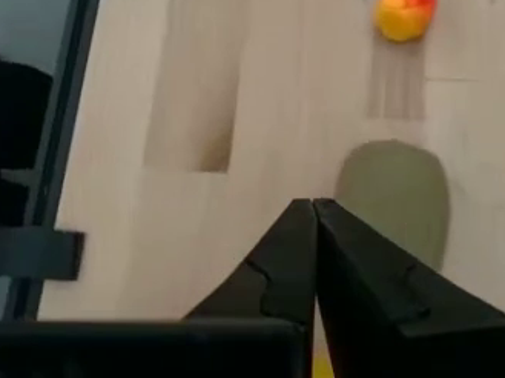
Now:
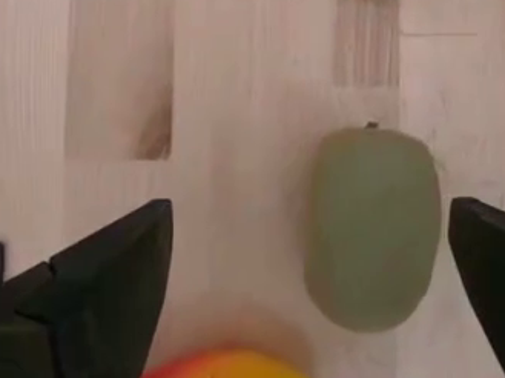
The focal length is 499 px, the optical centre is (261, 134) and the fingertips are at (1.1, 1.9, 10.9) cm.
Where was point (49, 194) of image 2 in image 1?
[127, 196]
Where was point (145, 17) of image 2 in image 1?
[217, 64]
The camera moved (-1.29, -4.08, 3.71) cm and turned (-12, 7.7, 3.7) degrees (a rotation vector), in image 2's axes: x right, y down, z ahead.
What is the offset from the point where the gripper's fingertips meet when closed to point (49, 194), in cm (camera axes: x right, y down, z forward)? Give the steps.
Same point in image 1: (127, 196)
Lens distortion: small
With the camera's turn undone = (127, 196) rotated by (12, -7.7, -3.7) degrees = (54, 103)
Disparity in y = 103 - 194 = -91 px
Pixels from centre = 103 - 134 = -31 px
Depth = (focal length * move down - pixels from centre * move ahead) / disparity = (499 * (-4.08) - (-31) * 3.71) / (-91) = (-2035.92 - (-115.01)) / (-91) = -1920.91 / (-91) = 21.1 cm
Right of the camera = (x - centre x) * depth / focal length = (49 - 261) * 21.1 / 499 = -9.0 cm
Down from the camera = (y - centre y) * depth / focal length = (194 - 134) * 21.1 / 499 = 2.5 cm
From the fingertips = (right, down, depth) - fingertips = (-9.0, 2.5, 21.1) - (1.1, 1.9, 10.9) = (-10.1, 0.6, 10.2) cm
Would closing now pinch that exact spot? no
